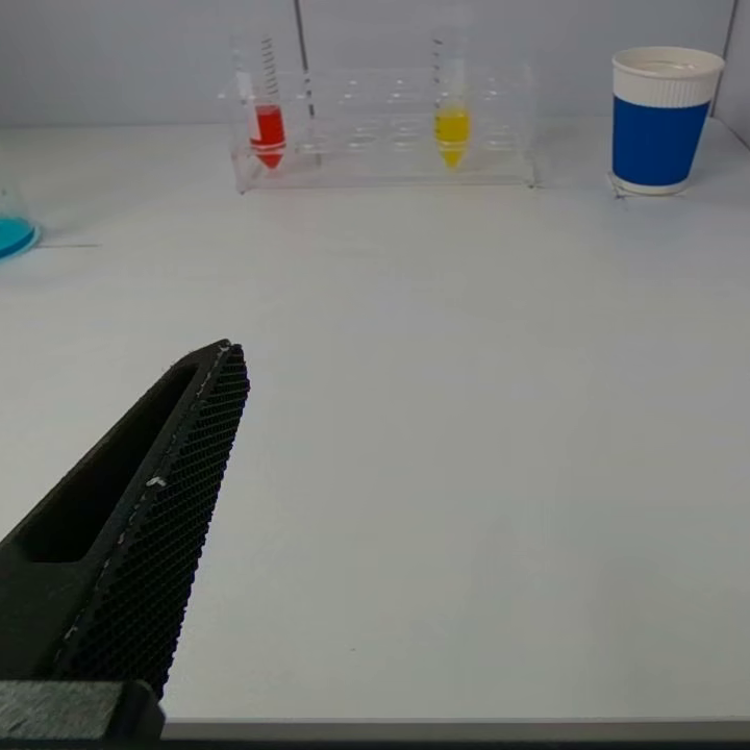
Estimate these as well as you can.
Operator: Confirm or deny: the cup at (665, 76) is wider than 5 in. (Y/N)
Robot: N
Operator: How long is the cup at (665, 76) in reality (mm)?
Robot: ~112 mm
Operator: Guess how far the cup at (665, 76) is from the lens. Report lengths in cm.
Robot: ~45.4 cm
